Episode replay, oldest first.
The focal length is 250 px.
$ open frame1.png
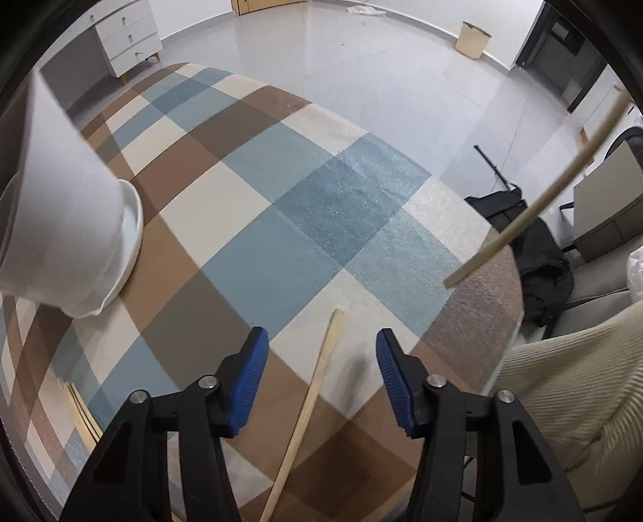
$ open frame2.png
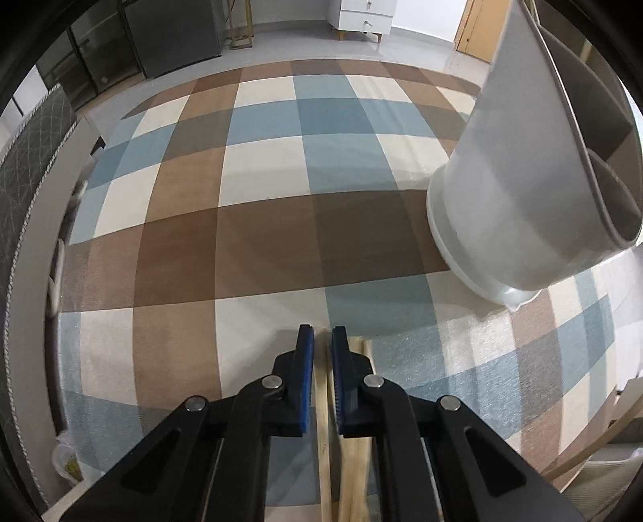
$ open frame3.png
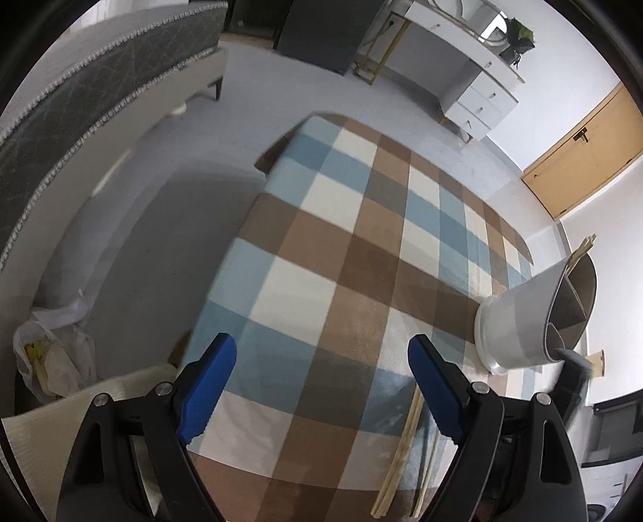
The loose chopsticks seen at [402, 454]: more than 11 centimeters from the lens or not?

yes

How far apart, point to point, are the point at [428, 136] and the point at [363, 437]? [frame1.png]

83.1 centimeters

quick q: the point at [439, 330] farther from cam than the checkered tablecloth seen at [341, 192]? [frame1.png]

no

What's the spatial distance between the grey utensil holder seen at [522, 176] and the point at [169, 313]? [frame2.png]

18.7 centimeters

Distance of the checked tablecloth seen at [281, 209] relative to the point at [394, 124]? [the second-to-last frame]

13.8 centimeters

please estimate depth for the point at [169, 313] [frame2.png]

12.7 centimeters

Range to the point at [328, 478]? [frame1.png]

11.0 centimeters

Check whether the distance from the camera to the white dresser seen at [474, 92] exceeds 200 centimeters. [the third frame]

no

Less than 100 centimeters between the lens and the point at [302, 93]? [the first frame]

yes

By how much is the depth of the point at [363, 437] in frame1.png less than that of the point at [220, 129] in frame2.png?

6.0 centimeters

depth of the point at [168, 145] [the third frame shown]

60.7 centimeters

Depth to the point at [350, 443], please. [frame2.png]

10.7 centimeters

